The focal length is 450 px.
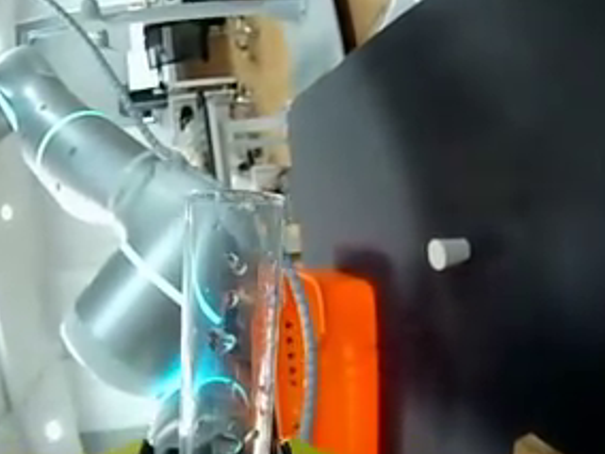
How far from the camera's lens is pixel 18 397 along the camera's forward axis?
10.459ft

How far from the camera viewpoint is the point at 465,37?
277mm

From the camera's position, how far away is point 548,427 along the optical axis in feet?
0.769

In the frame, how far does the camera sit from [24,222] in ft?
14.122

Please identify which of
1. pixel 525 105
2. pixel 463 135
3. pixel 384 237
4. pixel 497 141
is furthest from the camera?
pixel 384 237

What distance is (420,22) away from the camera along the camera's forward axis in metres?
0.323

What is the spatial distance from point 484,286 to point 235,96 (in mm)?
4671

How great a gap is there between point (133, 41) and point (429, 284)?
5504 mm

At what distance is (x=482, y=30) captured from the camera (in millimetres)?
259

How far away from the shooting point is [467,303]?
32.2cm

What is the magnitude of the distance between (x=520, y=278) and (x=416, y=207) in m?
0.131

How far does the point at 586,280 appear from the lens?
0.689 ft

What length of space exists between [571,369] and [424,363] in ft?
0.585

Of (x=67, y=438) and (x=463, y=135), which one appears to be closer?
(x=463, y=135)

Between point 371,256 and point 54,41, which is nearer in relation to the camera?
point 371,256

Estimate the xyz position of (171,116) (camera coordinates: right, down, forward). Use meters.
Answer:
(-1.494, -1.331, 5.072)

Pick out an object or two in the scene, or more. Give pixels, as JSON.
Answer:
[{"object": "tube", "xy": [222, 446]}]

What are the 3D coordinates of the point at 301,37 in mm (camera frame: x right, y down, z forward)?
(31, -1052, 2368)
